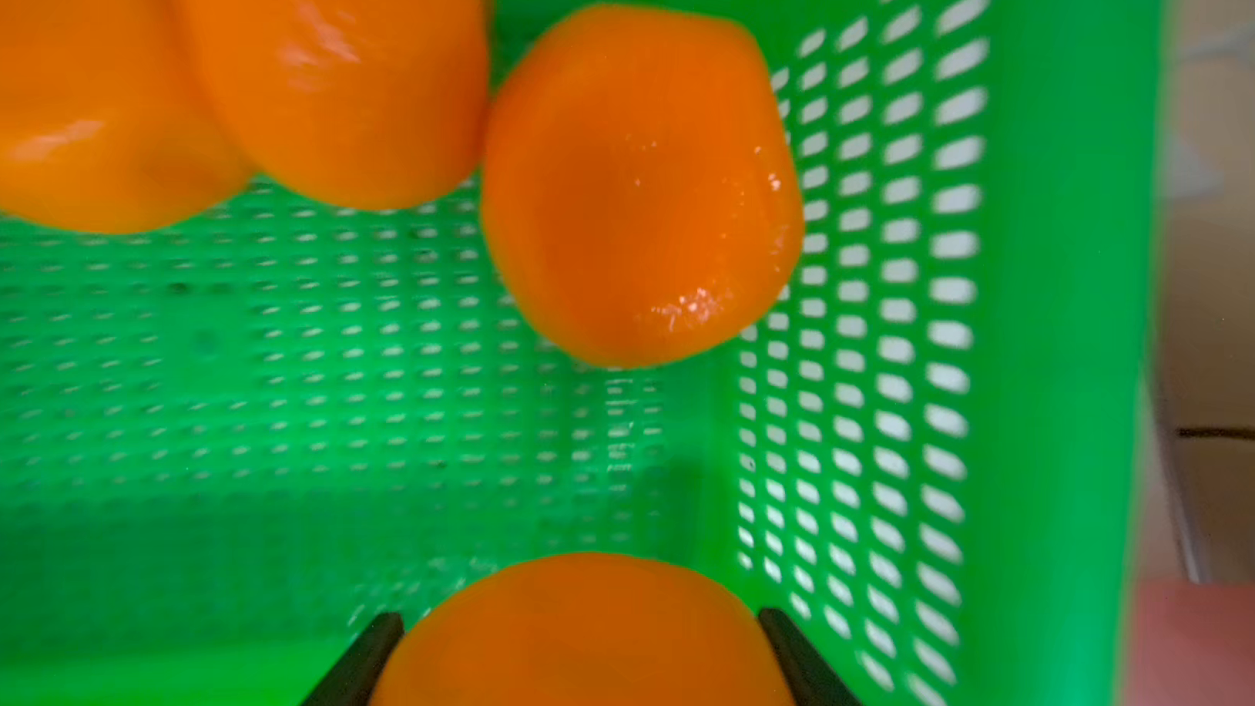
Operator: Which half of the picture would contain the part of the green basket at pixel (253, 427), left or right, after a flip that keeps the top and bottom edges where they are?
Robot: right
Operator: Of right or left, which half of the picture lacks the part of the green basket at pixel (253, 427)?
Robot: right
